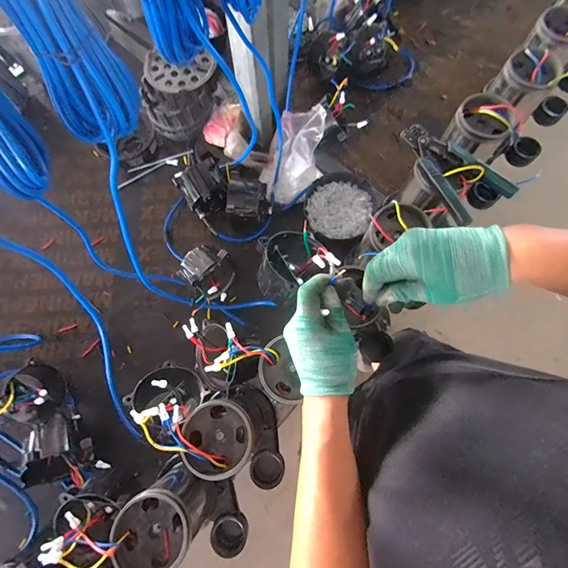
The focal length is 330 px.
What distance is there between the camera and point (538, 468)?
22.2 centimetres

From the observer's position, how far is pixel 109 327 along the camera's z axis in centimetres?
63.1

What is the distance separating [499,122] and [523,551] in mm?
591

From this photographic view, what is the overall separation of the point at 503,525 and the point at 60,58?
478 millimetres

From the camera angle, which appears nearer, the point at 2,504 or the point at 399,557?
the point at 399,557

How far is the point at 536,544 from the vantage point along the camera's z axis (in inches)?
7.31

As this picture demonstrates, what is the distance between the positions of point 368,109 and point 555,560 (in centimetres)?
82.3

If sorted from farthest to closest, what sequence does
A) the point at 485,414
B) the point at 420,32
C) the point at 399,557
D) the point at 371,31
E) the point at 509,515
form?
the point at 420,32, the point at 371,31, the point at 485,414, the point at 399,557, the point at 509,515

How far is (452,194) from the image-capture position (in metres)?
0.469

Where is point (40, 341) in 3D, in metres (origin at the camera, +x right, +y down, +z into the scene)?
(-0.446, 0.105, 0.597)

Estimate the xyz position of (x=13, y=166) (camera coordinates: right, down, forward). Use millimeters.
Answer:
(-239, -104, 288)

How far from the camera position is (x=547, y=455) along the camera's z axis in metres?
0.225

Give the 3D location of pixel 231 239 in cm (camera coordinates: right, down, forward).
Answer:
(-10.7, -9.2, 66.7)

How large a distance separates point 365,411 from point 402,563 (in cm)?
19.1

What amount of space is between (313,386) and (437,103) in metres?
0.755

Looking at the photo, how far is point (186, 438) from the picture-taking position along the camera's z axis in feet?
1.348

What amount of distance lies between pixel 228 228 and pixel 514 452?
1.877 feet

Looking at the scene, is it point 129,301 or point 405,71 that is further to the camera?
point 405,71

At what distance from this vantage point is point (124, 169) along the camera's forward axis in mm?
708

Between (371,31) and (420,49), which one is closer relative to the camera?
(371,31)

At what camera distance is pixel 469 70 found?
2.629 ft

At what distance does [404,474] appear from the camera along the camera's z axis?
306 millimetres

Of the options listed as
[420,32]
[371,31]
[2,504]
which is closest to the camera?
[2,504]
